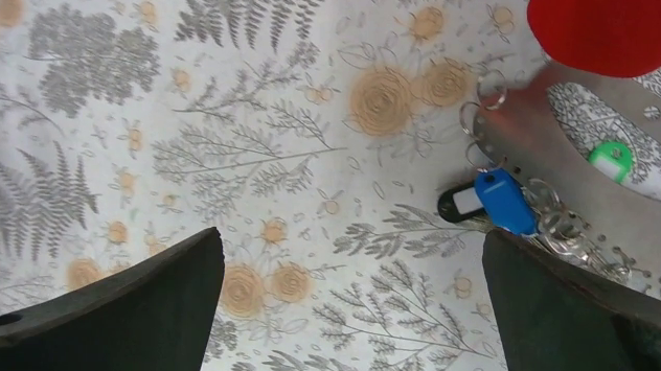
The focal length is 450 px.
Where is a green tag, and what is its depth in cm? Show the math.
Pixel: (611, 159)
Endpoints: (596, 145), (631, 171)
Apparent span = √((631 - 596)² + (171 - 145)²) = 44 px
Physical span ≈ 2.4 cm
Distance from the camera = focal length · physical span / apparent span = 450 · 2.4 / 44 = 24.5 cm
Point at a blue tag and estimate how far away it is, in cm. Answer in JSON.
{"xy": [505, 201], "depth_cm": 26.8}
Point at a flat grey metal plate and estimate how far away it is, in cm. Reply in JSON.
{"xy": [629, 225], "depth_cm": 25.8}
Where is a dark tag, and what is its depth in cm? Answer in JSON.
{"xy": [455, 204], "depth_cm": 28.0}
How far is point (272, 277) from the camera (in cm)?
32.6
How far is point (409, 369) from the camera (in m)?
0.302
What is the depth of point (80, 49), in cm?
35.9
